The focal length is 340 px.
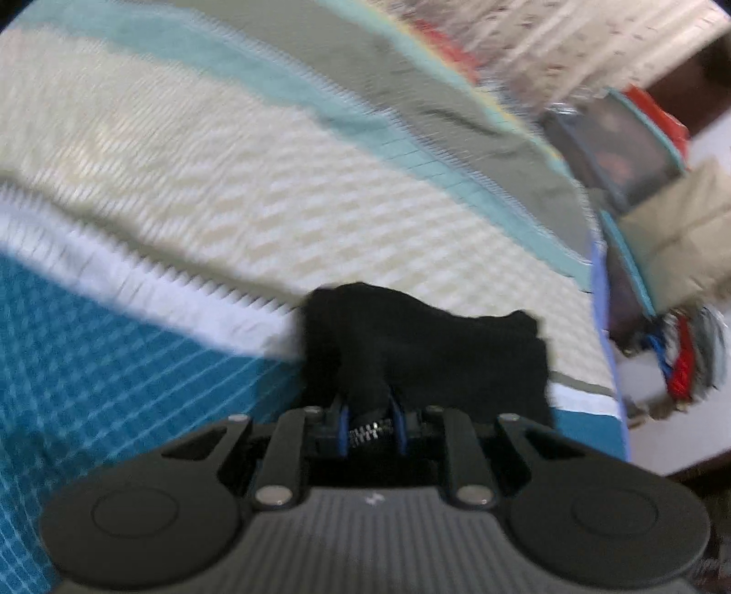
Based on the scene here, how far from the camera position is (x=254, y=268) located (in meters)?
0.223

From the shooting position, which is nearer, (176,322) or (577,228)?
(176,322)

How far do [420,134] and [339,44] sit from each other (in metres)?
0.212

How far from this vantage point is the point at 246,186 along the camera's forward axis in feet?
0.823

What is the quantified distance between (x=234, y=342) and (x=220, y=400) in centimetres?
3.9

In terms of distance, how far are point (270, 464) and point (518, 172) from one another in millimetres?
737

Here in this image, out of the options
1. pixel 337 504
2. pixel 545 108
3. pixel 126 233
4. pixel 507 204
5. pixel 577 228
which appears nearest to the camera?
pixel 337 504

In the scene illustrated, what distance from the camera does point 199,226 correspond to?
207mm

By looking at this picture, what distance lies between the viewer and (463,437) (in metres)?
0.082

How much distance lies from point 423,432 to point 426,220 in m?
0.360

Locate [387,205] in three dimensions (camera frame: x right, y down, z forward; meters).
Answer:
(0.017, -0.127, 0.387)

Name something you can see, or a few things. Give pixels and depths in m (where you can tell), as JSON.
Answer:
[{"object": "striped bedspread", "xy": [182, 151], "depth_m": 0.221}, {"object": "metal zipper", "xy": [371, 430]}]

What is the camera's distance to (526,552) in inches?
1.66

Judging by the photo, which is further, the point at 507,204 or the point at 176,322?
the point at 507,204

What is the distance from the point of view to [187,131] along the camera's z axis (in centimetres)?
23.2

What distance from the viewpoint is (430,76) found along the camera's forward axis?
1.787 feet

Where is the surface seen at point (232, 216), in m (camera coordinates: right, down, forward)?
(-0.103, -0.071, 0.229)

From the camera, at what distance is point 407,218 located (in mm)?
397
